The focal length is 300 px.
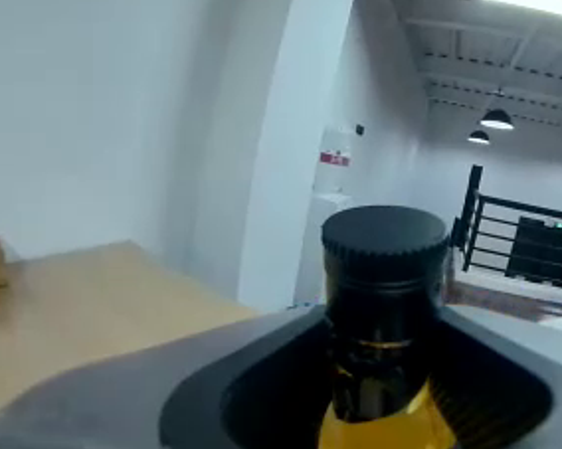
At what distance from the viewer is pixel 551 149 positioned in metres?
3.478

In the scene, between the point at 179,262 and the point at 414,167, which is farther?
the point at 414,167

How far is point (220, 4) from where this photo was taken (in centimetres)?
95.7

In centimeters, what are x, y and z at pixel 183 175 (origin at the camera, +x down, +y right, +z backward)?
(-17.6, -37.5, -114.9)

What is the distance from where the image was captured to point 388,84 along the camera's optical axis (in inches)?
114.40

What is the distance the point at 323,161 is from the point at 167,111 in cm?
106.8

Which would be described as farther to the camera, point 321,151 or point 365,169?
point 365,169

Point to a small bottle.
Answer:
[380,444]

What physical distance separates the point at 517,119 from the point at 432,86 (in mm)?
1609

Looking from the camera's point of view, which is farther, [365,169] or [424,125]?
[424,125]

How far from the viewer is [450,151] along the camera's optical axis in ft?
13.881

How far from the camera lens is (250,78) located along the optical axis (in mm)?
1042

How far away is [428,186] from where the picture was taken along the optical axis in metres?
4.522

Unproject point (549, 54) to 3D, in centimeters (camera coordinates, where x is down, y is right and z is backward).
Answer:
(-205.2, 332.6, -233.7)

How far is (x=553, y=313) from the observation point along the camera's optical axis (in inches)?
84.77

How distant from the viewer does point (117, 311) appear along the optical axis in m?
0.664

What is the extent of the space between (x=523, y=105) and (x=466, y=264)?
3026 mm

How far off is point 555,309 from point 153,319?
336.7 centimetres
